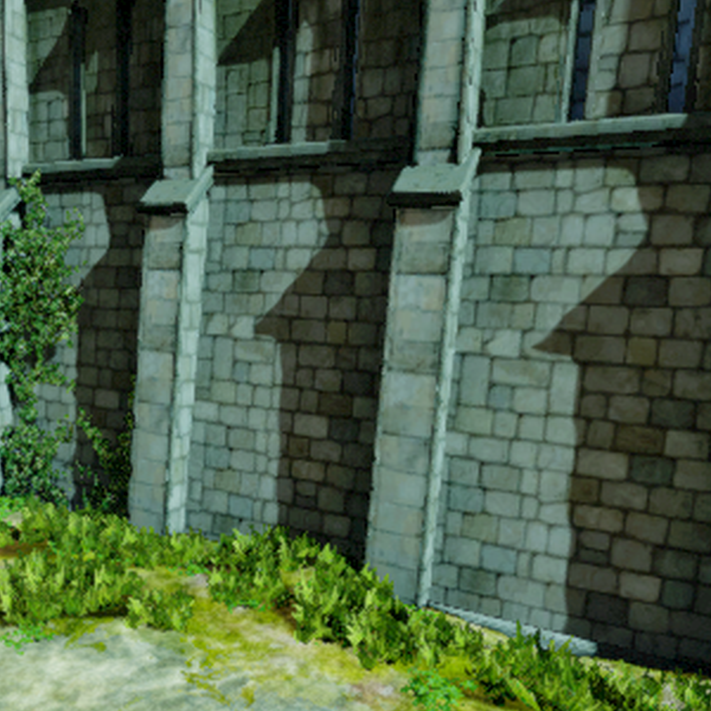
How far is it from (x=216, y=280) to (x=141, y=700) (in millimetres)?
6135

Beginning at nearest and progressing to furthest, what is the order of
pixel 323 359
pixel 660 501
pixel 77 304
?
pixel 660 501 < pixel 323 359 < pixel 77 304

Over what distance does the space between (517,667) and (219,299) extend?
6189 mm

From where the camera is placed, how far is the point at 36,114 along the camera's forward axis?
12.2 metres

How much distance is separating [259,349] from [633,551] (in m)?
5.17

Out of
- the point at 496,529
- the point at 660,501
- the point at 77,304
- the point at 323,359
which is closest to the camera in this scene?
the point at 660,501

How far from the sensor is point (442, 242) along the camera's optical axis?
9074mm

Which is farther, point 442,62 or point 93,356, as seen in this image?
point 93,356

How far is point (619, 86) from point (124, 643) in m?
7.89

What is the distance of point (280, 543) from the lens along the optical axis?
976 cm

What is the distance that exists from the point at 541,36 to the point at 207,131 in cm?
441

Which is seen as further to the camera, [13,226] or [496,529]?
[13,226]

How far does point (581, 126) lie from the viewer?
29.6ft

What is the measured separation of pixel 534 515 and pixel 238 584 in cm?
353

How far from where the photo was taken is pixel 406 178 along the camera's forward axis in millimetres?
9294

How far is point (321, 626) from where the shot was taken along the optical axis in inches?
296

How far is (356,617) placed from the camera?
7817 millimetres

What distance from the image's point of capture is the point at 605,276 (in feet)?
29.5

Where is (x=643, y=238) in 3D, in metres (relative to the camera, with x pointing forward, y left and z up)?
(8.87, -2.97, 1.21)

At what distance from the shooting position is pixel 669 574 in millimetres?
8587

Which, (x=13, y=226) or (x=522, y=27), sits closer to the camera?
(x=522, y=27)

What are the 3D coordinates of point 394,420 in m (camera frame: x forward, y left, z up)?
(9.22, -0.40, -0.80)

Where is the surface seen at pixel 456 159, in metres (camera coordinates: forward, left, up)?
(9.25, -1.07, 2.22)
